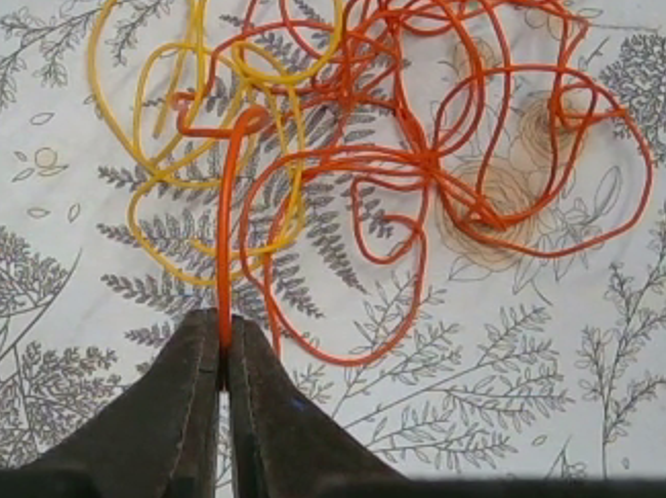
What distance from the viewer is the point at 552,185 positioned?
1.017 ft

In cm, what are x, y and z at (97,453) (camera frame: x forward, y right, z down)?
(8.0, -2.4, 2.1)

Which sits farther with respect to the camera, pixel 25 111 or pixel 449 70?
pixel 449 70

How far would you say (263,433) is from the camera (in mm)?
89

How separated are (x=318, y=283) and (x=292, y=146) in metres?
0.050

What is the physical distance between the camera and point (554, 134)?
0.311 meters

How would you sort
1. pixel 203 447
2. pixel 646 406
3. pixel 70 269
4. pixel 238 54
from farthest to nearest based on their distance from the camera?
pixel 646 406 > pixel 238 54 > pixel 70 269 > pixel 203 447

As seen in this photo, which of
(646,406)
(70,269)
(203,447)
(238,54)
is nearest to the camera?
(203,447)

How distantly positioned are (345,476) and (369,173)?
22.2cm

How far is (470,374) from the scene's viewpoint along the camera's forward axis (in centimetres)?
29.5

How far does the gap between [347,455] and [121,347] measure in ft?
0.651

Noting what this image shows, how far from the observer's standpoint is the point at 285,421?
3.70 inches

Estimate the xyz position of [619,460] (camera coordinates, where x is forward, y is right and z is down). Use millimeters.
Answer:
(305, 103, 76)

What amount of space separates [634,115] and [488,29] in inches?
2.56

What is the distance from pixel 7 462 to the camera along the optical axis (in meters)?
0.256

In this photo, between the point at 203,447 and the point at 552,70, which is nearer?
the point at 203,447

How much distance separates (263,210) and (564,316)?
0.117 meters

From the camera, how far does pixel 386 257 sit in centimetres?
29.3

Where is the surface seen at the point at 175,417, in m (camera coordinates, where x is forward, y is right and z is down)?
(0.092, -0.018, 0.020)

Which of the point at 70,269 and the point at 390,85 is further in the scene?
the point at 390,85

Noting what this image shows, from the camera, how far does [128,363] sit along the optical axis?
0.879ft

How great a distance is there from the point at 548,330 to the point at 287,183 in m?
0.109

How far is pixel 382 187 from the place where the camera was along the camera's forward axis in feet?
0.968
